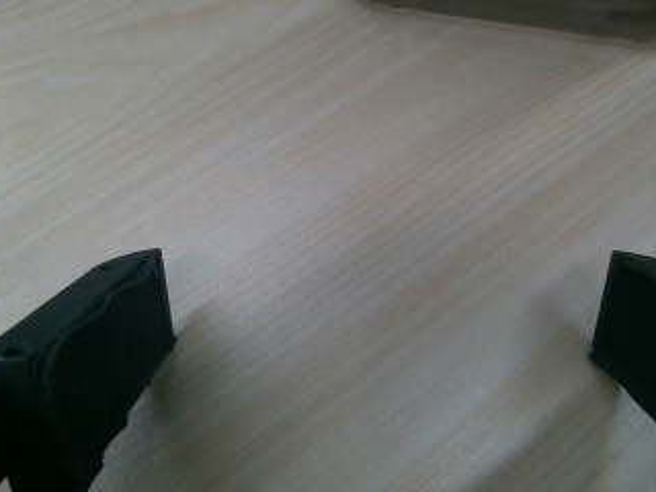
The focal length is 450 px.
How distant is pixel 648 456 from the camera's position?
89 mm

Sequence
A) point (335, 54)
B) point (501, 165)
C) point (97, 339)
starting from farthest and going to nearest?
1. point (335, 54)
2. point (501, 165)
3. point (97, 339)

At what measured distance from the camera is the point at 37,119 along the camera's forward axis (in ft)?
0.44

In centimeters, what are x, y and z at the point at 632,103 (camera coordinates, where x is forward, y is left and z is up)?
(12.9, -9.1, 4.3)

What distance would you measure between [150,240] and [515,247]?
93mm

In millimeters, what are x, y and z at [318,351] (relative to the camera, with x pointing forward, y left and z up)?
(101, 2, -24)

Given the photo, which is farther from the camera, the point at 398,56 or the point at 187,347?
the point at 398,56

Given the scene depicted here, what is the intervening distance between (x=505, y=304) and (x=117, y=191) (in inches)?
4.11

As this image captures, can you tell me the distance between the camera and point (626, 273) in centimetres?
7.1

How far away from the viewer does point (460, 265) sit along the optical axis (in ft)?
0.36

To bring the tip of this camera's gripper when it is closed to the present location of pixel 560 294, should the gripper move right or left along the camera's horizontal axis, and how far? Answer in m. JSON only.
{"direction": "right", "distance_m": 0.043}

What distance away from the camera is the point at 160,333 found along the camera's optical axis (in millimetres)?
84

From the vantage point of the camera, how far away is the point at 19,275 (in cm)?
11.2

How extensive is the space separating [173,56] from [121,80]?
0.02 m

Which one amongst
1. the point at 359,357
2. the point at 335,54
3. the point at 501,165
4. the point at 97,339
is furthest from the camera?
the point at 335,54

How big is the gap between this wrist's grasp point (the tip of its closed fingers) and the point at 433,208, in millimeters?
23

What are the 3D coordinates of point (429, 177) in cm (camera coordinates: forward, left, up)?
(12.0, -2.8, 1.9)

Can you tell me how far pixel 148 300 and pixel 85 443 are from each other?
0.081 feet

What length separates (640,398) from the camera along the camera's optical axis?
0.244 ft

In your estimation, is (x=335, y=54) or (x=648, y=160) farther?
(x=335, y=54)

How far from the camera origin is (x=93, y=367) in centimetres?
6.6

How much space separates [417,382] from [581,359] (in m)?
0.04

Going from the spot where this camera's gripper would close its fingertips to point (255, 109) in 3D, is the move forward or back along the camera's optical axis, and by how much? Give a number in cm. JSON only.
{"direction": "forward", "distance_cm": 1.9}

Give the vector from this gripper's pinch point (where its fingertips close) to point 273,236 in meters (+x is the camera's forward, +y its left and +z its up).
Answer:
(0.001, 0.027, 0.010)

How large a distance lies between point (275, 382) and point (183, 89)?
0.09 meters

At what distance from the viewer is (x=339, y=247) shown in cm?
11.2
